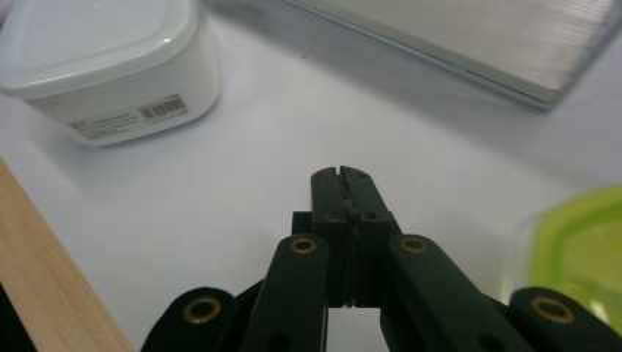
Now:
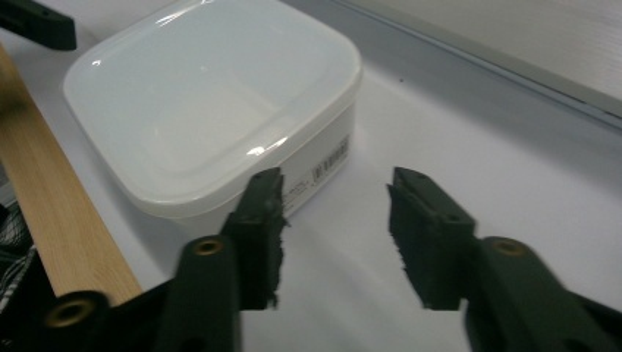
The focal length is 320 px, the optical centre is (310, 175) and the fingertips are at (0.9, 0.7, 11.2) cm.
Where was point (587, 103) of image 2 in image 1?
[454, 64]
